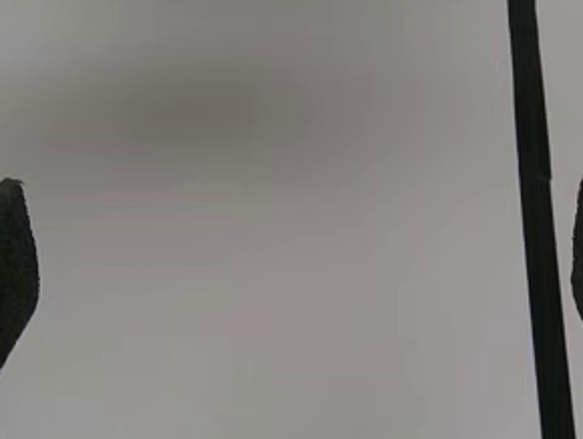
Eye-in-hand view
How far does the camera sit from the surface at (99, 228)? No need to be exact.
18 in.
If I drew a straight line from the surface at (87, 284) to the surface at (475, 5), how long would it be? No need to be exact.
12 in.
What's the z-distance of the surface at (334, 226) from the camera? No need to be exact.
18 in.
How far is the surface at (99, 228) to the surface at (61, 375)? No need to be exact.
3 in.
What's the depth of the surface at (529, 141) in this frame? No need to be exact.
18 in.
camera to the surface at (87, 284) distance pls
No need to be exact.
18 in.
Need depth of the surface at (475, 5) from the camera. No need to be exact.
20 in.
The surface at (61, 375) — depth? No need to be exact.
17 in.
